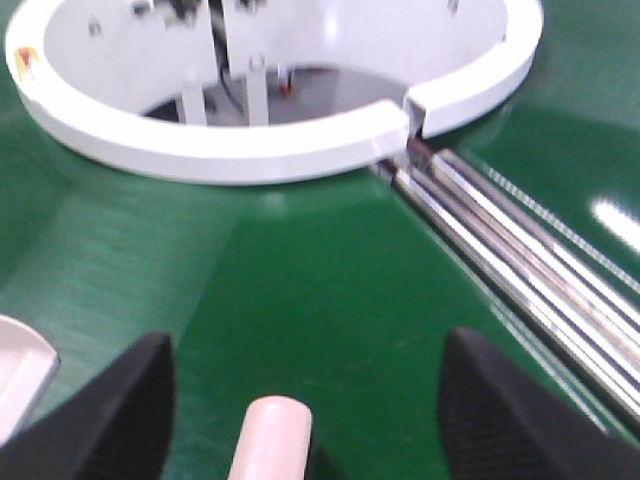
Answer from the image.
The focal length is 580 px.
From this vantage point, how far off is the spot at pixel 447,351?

~13.2 cm

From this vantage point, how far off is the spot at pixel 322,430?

~37.8 cm

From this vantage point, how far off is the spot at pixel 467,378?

~10.4 cm

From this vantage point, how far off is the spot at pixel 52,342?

~41.9 cm

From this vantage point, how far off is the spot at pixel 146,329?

~42.9 cm

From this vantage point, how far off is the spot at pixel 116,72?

~83.7 cm

